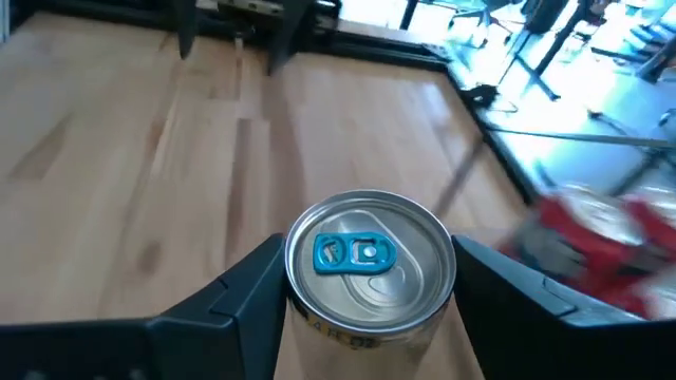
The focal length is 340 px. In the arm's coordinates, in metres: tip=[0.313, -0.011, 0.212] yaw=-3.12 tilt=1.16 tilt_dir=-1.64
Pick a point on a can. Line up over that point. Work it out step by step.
Can: at (370, 297)
Where the gripper would land: (377, 249)
Gap right in the image ≈ -0.004 m
Gap up in the image ≈ -0.019 m
Image right, in the arm's axes = (cos(yaw), sin(yaw)) = (cos(-3.12), sin(-3.12)) = (-1.000, -0.022)
Image up, in the arm's axes = (-sin(yaw), cos(yaw)) = (0.022, -1.000)
Move = gap right · image right + gap up · image up = -0.004 · (-1.000, -0.022) + (-0.019) · (0.022, -1.000) = (0.004, 0.019) m
Target = tip + move = (0.313, -0.011) + (0.004, 0.019) = (0.317, 0.008) m
Length of the move = √(0.004² + 0.019²) = 0.019 m
Lined up before moving (within 0.02 m)? 0.019 < 0.02, so yes
